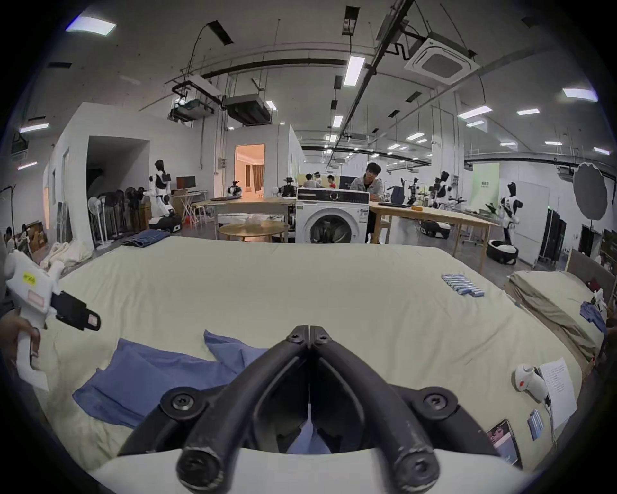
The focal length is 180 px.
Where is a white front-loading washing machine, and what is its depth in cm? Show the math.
Position in the image: (328, 215)
Edge pixels: (296, 215), (367, 217)
Size in the image = sqrt((367 - 296)^2 + (217 - 215)^2) = 71 px
Actual size ≈ 57.7 cm
Distance = focal length * actual size / size in the image = 180 * 57.7 / 71 = 146.3 cm
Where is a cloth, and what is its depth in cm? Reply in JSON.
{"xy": [146, 239], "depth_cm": 77.6}
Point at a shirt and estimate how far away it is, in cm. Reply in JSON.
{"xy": [376, 187], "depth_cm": 228.8}
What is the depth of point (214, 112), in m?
4.465
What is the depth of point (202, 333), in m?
0.335
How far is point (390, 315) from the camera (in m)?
0.423
